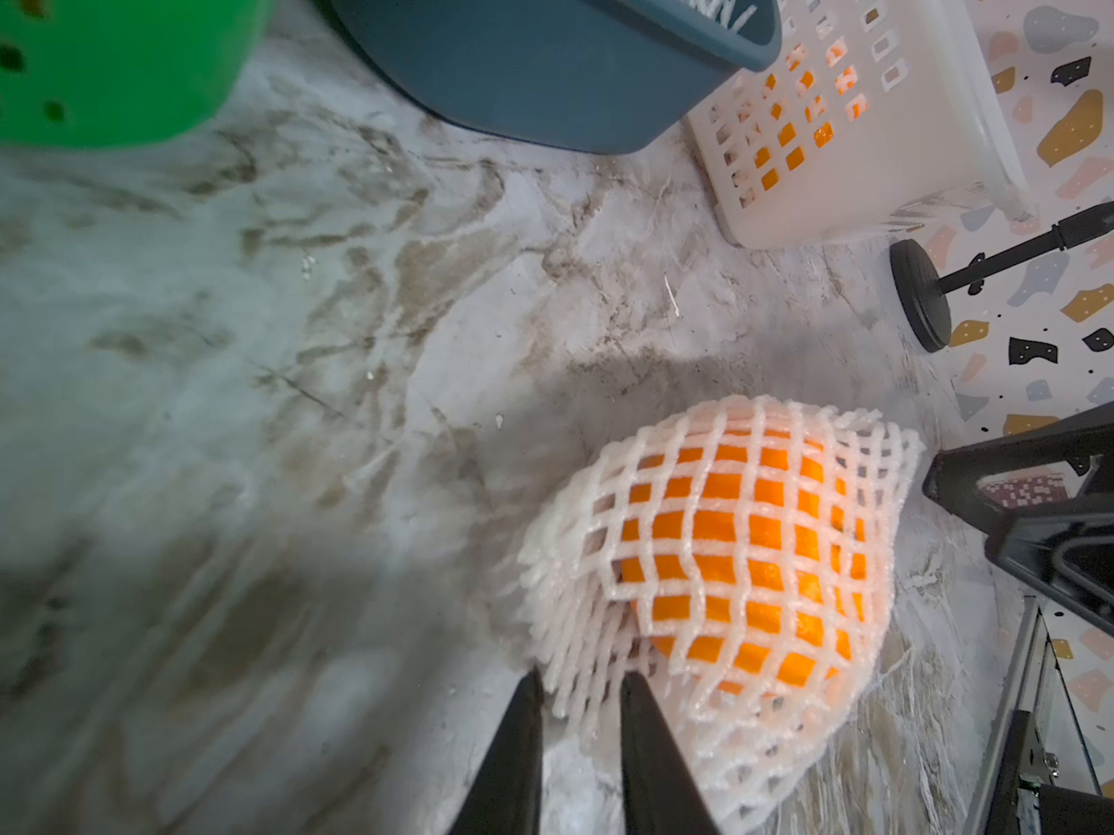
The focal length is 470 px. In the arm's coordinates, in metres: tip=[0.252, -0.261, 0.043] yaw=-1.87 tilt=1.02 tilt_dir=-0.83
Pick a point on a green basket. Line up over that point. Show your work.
Green basket: at (70, 74)
Going straight down, the gripper lands at: (505, 685)
Gap right in the picture: about -0.095 m
Gap up in the picture: about 0.082 m
Picture right, in the arm's axes = (cos(yaw), sin(yaw)) = (cos(-1.87), sin(-1.87)) = (-0.295, -0.956)
Picture up, in the arm's axes = (-sin(yaw), cos(yaw)) = (0.956, -0.295)
Move = gap right * picture right + gap up * picture up = -0.095 * (-0.295, -0.956) + 0.082 * (0.956, -0.295) = (0.106, 0.067) m
Target = tip + move = (0.252, -0.261) + (0.106, 0.067) = (0.358, -0.194) m
Length of the move = sqrt(0.106^2 + 0.067^2) = 0.125 m
Lined up to begin with (within 0.02 m)? 0.125 >= 0.02, so no
